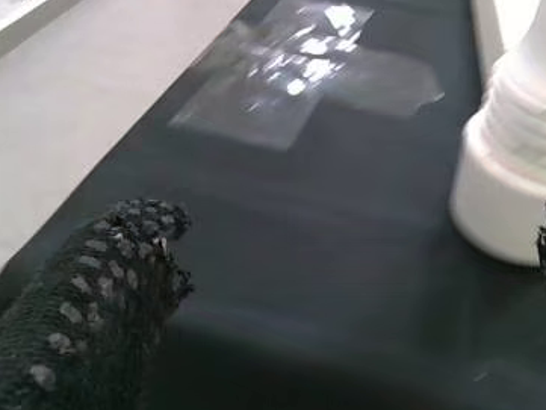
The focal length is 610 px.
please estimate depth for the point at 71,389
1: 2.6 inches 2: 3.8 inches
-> 1: 2.6 inches
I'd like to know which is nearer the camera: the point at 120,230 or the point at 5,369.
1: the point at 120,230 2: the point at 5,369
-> 2: the point at 5,369
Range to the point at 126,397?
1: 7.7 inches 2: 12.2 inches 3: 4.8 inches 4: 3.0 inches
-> 4: 3.0 inches
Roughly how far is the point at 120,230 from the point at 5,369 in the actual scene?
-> 1.2 inches
